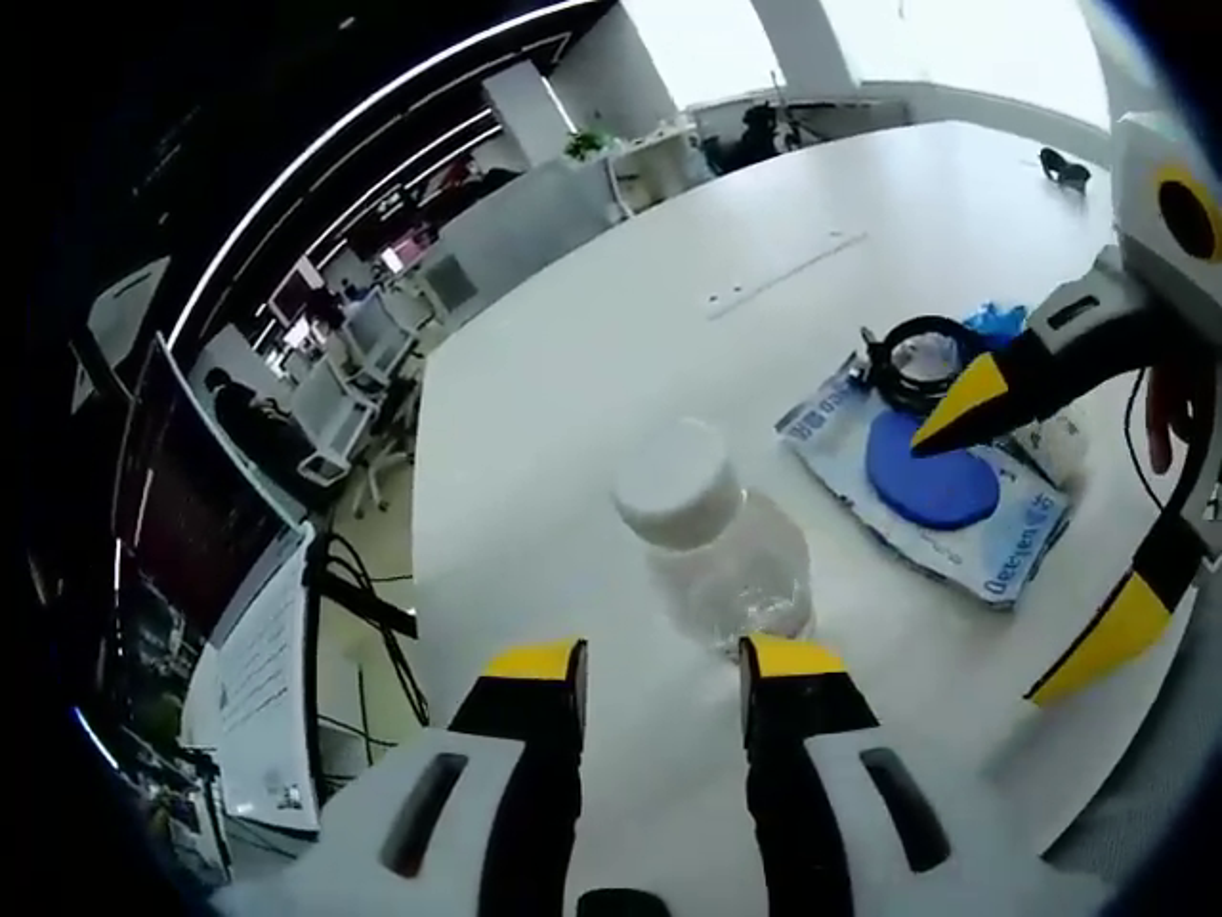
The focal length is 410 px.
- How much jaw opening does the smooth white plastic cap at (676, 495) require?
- My estimate is 1.1 inches.
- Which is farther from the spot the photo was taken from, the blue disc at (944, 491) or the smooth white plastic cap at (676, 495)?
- The more distant is the blue disc.
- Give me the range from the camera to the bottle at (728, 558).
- Maybe 4.3 inches.
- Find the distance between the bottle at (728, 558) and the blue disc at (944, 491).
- I'd say 7.9 inches.
